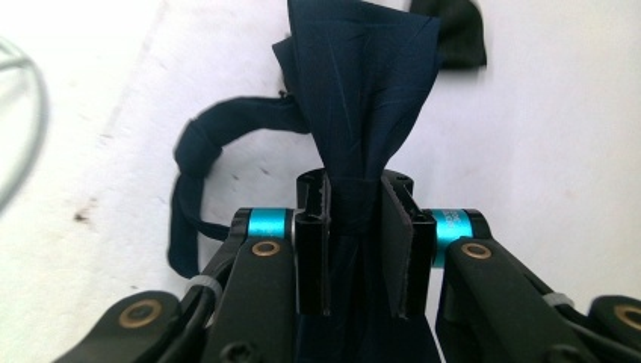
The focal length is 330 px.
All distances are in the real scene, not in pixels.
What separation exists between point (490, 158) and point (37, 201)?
0.703 feet

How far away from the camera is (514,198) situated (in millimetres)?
144

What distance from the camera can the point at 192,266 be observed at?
0.133 metres

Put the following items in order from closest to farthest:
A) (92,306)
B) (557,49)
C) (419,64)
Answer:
(419,64) < (92,306) < (557,49)

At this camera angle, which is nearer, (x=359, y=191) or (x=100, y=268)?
(x=359, y=191)

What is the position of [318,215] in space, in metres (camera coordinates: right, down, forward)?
(-0.001, 0.008, 0.081)

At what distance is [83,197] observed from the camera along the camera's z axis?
0.155m

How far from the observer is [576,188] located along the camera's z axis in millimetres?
143

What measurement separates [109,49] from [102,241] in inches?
4.19

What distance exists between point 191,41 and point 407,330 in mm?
175

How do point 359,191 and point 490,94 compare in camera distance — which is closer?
point 359,191

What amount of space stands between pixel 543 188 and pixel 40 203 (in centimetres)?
23.3

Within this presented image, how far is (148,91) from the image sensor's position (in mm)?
170

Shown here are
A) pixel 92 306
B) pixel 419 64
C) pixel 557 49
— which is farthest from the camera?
pixel 557 49

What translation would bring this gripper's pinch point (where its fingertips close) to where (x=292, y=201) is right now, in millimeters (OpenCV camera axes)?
(-22, 2, 35)

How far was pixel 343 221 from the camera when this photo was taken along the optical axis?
3.77 inches

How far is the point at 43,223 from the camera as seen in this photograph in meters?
0.152

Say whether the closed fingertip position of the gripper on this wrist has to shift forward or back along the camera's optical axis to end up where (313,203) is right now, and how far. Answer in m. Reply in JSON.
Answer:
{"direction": "back", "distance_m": 0.027}

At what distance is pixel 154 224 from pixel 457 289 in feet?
0.434

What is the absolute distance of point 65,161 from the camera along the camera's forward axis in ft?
0.529

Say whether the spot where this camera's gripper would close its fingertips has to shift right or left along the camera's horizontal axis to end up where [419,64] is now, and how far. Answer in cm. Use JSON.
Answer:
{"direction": "right", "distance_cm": 1.9}

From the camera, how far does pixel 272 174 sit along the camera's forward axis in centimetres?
15.3

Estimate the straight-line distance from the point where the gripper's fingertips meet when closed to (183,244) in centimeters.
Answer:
7.7

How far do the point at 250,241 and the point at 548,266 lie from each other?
5.01 inches

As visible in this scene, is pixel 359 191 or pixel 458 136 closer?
pixel 359 191

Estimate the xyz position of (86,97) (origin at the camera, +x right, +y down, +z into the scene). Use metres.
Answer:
(-0.123, -0.044, 0.171)

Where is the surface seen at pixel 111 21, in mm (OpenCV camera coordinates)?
(-119, -91, 185)
